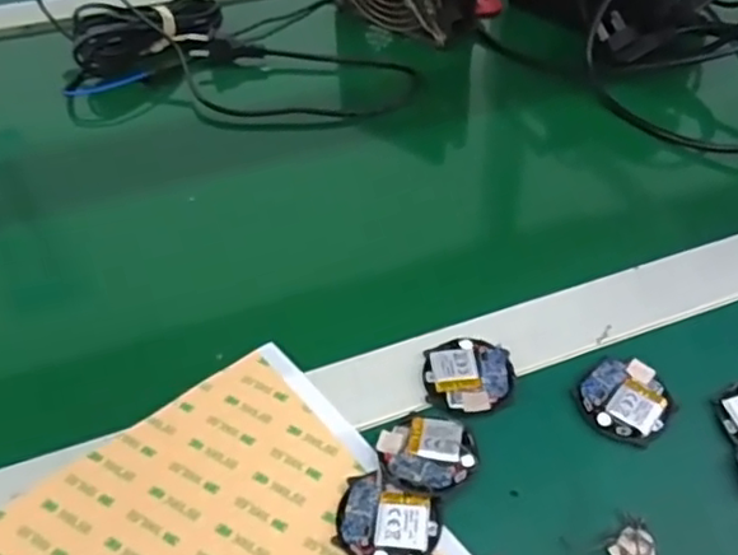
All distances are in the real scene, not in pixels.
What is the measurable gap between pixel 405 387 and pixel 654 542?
128mm

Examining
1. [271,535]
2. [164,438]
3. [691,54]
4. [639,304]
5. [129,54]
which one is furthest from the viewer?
[129,54]

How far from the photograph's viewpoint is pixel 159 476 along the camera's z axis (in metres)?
0.343

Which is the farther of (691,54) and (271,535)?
(691,54)

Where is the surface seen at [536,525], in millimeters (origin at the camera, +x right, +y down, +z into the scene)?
(71, 104, 321)

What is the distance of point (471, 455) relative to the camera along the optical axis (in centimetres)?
33.3

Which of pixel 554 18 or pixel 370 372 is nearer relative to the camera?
pixel 370 372

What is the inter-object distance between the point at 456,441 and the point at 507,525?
0.134 ft

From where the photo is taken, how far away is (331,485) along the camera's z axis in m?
0.336

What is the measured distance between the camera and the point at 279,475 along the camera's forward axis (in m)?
0.340

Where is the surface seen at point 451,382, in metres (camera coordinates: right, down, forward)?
(0.040, 0.050, 0.361)

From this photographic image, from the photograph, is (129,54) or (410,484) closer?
(410,484)

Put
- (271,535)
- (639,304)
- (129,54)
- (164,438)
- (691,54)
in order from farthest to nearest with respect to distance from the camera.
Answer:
1. (129,54)
2. (691,54)
3. (639,304)
4. (164,438)
5. (271,535)

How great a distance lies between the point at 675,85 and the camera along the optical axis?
23.12 inches

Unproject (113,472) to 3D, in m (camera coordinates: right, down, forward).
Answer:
(-0.112, 0.086, 0.344)

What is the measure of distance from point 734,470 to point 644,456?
0.039 meters

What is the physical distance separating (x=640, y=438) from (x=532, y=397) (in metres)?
0.052

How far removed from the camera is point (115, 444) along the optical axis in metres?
0.354

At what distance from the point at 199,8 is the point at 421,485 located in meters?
0.452

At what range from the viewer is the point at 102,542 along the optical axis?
0.324m

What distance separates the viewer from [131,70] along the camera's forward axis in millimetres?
596

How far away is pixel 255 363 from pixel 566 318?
164 millimetres

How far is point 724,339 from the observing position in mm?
381
